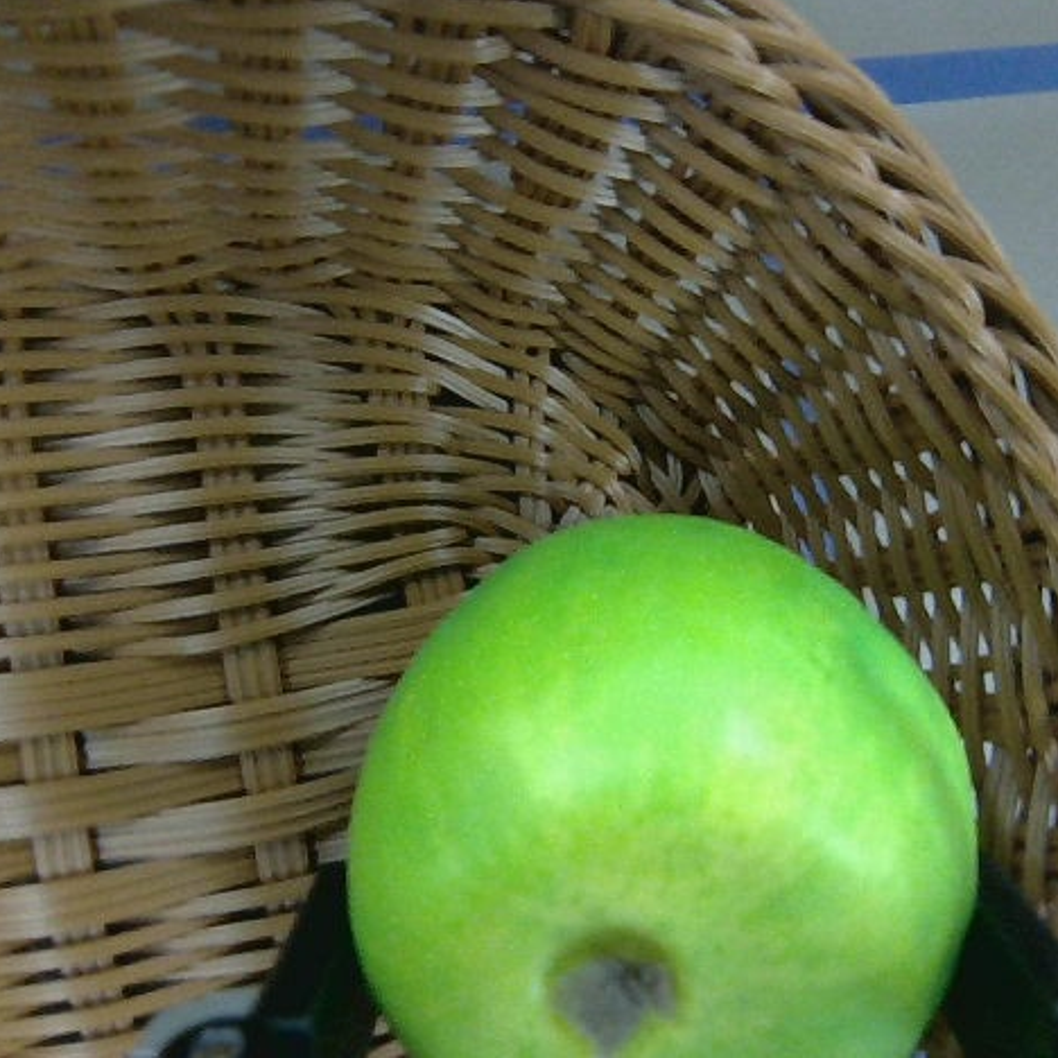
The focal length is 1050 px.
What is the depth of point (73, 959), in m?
0.17
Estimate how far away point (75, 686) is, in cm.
17.2
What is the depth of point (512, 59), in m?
0.15
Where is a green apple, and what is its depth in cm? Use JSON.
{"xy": [665, 803], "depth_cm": 11.5}
